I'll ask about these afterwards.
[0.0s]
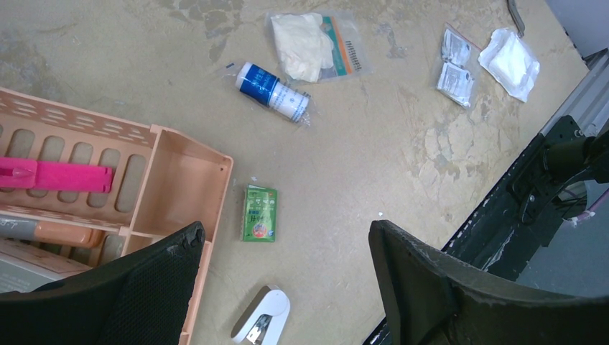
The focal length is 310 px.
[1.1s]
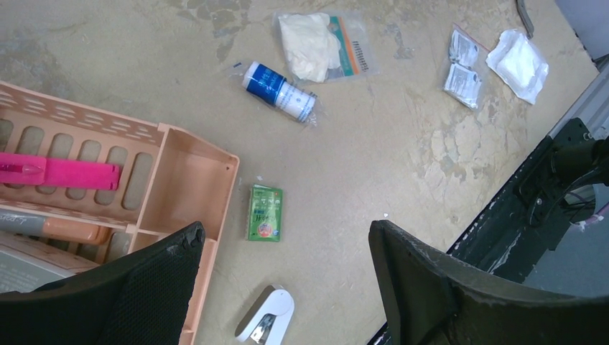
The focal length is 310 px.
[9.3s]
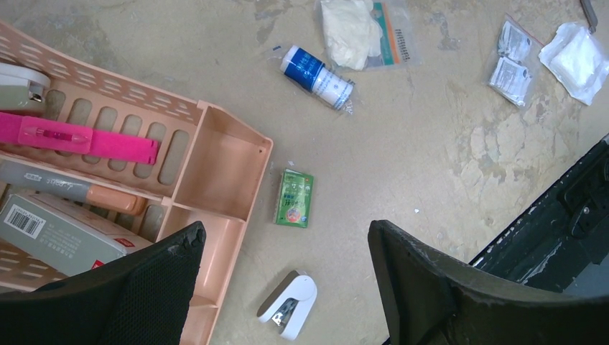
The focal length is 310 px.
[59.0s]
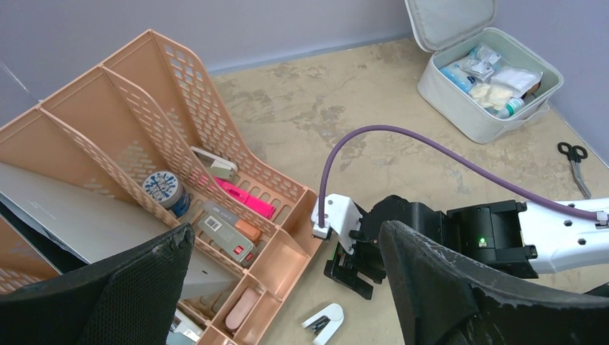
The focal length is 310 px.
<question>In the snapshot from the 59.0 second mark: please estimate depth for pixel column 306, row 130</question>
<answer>~67.4 centimeters</answer>
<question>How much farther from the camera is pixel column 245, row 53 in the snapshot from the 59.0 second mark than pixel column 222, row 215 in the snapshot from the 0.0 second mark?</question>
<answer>41.6 centimeters</answer>
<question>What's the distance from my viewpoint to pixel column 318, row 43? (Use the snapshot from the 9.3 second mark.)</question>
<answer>~36.6 centimeters</answer>
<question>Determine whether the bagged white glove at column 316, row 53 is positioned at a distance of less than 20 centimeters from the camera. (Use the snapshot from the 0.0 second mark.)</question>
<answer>nope</answer>
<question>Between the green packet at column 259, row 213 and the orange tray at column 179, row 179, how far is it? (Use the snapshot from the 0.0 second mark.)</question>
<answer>~8.9 centimeters</answer>
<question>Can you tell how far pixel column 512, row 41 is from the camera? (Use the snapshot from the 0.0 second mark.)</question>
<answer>~48.4 centimeters</answer>
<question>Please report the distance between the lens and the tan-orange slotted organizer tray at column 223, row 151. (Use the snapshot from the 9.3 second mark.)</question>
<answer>~32.7 centimeters</answer>
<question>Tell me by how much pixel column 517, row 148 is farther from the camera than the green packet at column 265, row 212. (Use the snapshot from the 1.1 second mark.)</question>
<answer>~15.2 centimeters</answer>
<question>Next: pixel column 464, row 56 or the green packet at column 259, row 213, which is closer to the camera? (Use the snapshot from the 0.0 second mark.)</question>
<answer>the green packet at column 259, row 213</answer>
